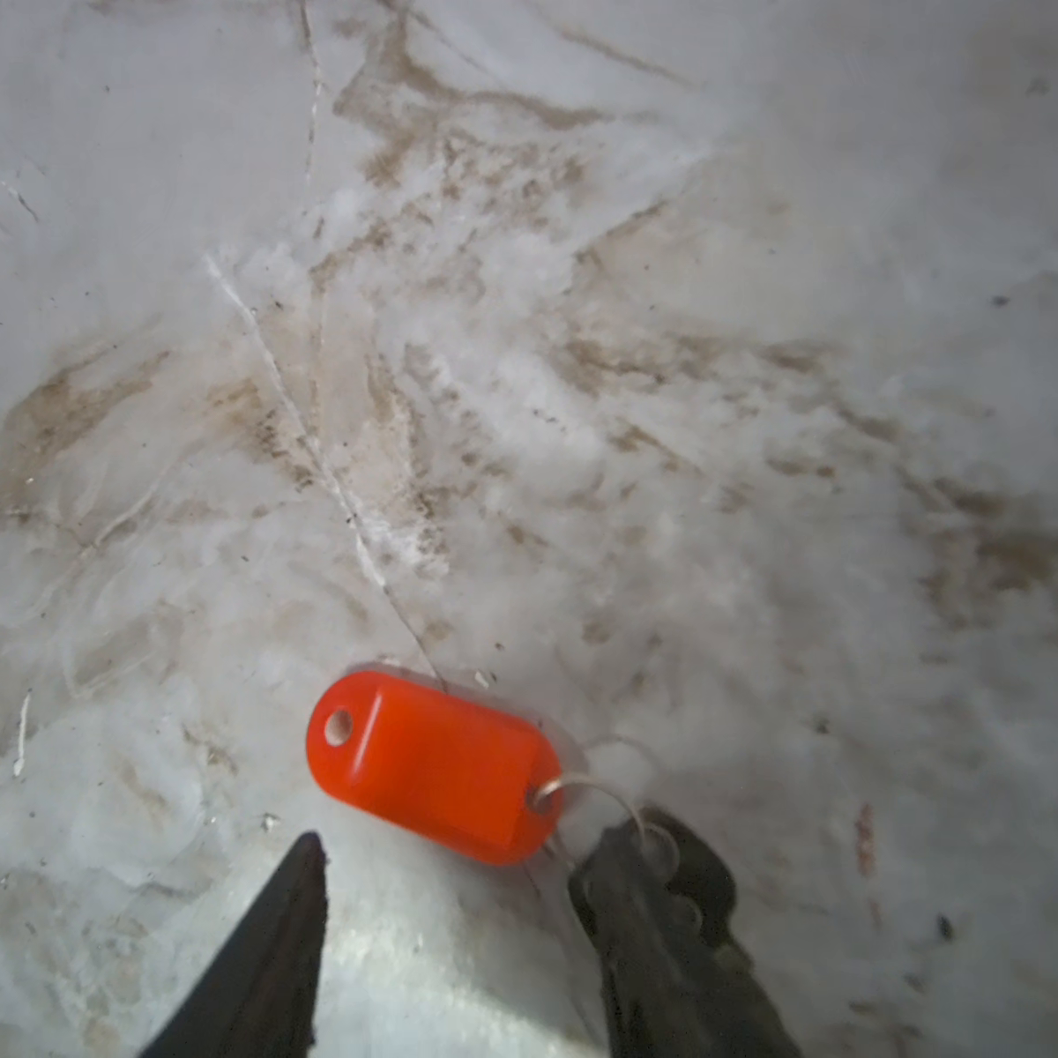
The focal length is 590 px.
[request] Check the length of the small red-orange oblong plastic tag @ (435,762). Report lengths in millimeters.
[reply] 48
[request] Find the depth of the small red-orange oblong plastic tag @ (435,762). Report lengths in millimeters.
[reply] 104
